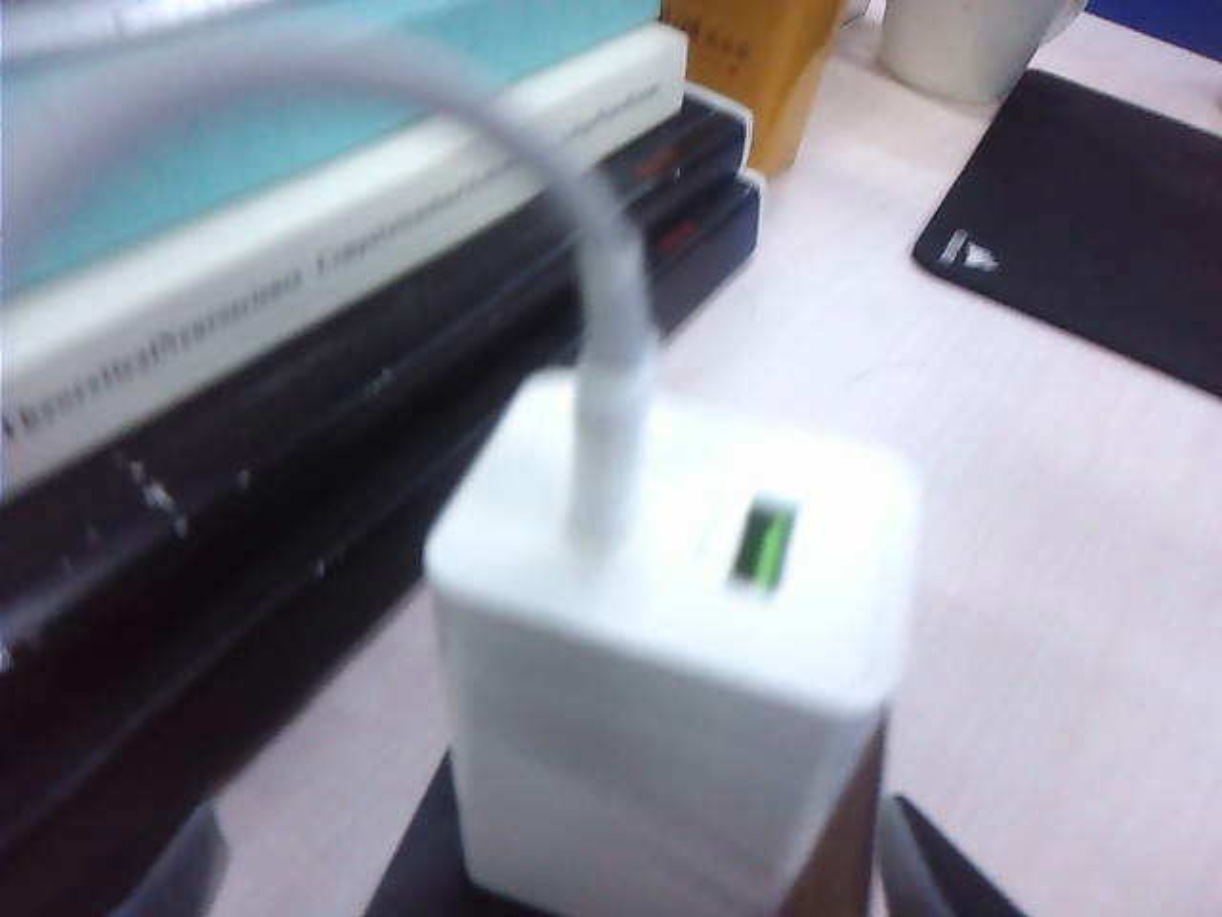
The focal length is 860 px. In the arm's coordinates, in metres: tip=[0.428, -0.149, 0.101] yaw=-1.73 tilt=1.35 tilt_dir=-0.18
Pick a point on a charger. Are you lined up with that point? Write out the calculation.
Charger: at (674, 661)
Going straight down, the gripper lands at: (542, 807)
Gap right in the image ≈ 0.011 m
Gap up in the image ≈ -0.002 m
Image right, in the arm's axes = (cos(yaw), sin(yaw)) = (cos(-1.73), sin(-1.73)) = (-0.159, -0.987)
Image up, in the arm's axes = (-sin(yaw), cos(yaw)) = (0.987, -0.159)
Move = gap right * image right + gap up * image up = 0.011 * (-0.159, -0.987) + (-0.002) * (0.987, -0.159) = (-0.004, -0.011) m
New position = tip + move = (0.428, -0.149) + (-0.004, -0.011) = (0.424, -0.160) m
Distance to move = sqrt((-0.004)^2 + (-0.011)^2) = 0.012 m
Lined up (within 0.02 m)? 0.012 < 0.02, so yes
